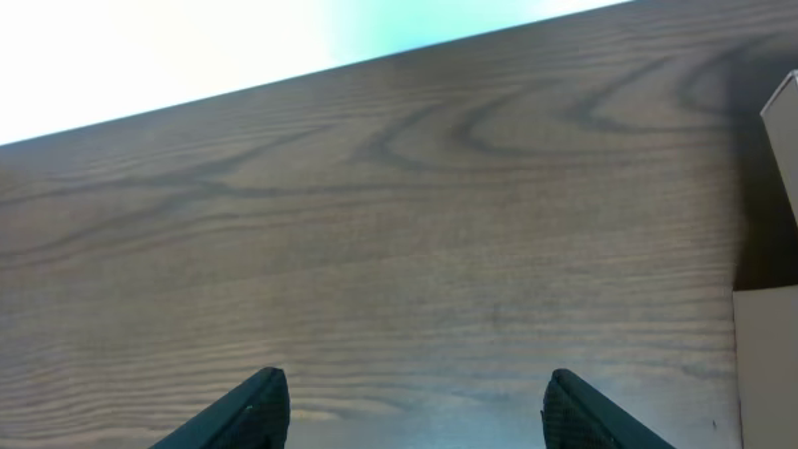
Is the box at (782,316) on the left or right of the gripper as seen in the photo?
right
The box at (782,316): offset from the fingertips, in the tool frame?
right by 25.9 cm; down by 10.7 cm; forward by 17.3 cm
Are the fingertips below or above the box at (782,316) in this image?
below
